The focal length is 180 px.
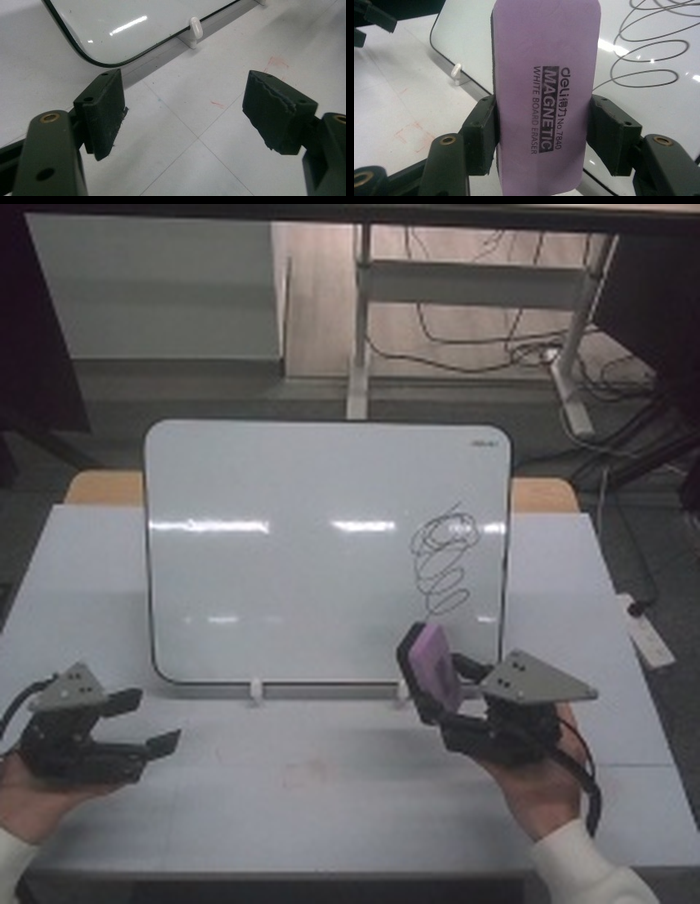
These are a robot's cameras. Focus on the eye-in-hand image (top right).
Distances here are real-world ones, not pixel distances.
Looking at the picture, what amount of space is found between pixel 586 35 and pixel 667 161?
5.8cm

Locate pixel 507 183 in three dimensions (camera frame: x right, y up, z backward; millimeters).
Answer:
(-10, -44, -91)

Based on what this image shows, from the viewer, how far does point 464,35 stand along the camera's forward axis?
279mm

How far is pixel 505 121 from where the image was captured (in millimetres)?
85

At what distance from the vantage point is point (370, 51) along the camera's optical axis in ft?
1.12

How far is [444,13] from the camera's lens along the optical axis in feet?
1.04

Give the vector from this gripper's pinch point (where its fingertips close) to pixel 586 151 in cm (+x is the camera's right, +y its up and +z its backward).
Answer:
(4.9, -4.5, -5.6)

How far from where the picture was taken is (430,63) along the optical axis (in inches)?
12.94

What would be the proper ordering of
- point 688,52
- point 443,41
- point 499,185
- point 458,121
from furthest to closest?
point 443,41 → point 458,121 → point 499,185 → point 688,52

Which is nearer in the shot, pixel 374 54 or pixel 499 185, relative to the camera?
pixel 499 185

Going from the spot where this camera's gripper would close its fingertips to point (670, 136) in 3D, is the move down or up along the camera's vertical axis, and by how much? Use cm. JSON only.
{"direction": "down", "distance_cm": 2.4}

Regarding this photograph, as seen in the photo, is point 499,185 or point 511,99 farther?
point 499,185

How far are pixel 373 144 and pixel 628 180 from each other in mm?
268

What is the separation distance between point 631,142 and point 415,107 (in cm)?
26.7

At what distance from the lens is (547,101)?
8.5 cm

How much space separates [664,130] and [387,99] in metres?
0.33

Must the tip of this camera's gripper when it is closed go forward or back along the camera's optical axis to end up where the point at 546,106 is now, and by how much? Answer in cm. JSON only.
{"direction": "back", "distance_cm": 2.7}

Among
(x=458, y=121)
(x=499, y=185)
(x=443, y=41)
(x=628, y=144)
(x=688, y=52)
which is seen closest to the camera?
(x=628, y=144)

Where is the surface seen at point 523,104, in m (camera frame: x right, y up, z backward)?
(-0.002, -0.003, -0.084)

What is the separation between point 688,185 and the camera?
0.05 meters

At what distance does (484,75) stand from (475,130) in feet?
0.62

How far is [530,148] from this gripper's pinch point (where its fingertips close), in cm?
3.1

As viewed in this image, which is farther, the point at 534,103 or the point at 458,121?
the point at 458,121

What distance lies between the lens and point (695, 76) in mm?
136

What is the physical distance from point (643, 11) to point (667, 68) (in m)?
0.06

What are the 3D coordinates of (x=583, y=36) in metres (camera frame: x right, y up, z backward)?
(0.026, 0.028, -0.082)

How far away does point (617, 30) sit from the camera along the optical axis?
6.62 inches
